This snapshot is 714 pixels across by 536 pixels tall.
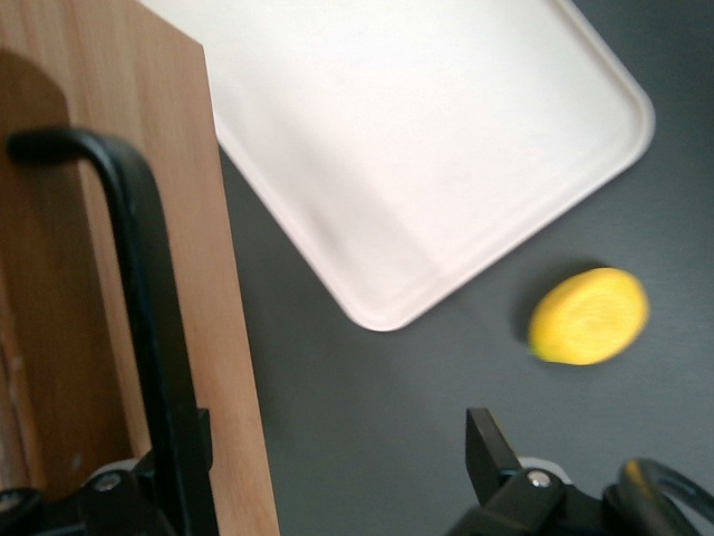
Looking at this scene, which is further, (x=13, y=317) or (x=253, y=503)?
(x=253, y=503)

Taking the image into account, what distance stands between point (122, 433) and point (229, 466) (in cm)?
5.6

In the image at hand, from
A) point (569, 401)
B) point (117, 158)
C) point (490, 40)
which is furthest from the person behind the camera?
point (569, 401)

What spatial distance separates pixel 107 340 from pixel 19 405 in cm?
3.2

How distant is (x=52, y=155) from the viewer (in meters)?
0.110

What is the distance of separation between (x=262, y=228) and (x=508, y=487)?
32.0 centimetres

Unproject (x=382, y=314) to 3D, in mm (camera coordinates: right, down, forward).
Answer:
(17, 38, 362)

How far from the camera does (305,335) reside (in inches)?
15.07

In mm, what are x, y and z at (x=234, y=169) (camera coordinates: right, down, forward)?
(-111, -87, 376)

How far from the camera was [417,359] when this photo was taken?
362mm

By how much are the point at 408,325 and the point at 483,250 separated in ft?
0.283

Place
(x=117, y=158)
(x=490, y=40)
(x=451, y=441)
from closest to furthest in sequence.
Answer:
(x=117, y=158) → (x=490, y=40) → (x=451, y=441)

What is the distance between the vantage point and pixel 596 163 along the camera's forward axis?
1.017 ft

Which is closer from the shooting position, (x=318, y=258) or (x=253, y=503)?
(x=253, y=503)

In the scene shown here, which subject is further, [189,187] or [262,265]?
[262,265]

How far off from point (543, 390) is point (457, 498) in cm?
12.3

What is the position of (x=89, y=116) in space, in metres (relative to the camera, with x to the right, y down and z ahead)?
(-0.088, -0.049, 0.138)

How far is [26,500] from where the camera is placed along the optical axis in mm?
91

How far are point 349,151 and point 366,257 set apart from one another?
87 millimetres

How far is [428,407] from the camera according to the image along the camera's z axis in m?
0.366

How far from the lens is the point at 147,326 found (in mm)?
102

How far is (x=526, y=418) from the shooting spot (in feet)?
1.145

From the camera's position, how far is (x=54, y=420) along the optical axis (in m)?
0.118
